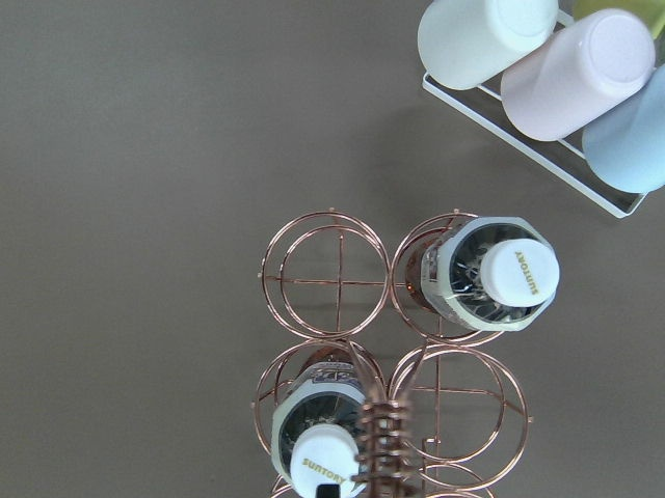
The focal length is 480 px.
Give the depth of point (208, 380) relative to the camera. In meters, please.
0.475
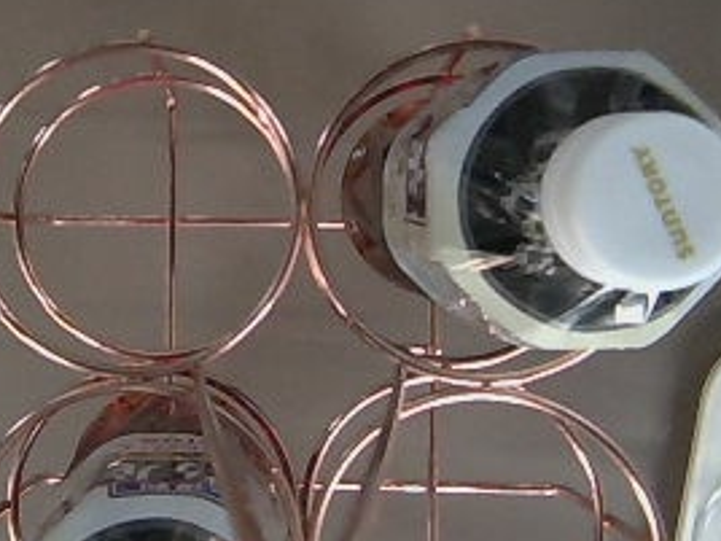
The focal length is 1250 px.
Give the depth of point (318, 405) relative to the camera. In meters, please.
0.487
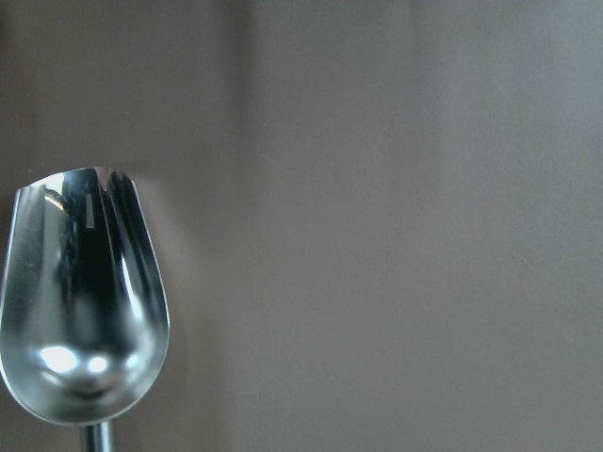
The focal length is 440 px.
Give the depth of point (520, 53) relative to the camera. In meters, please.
0.277
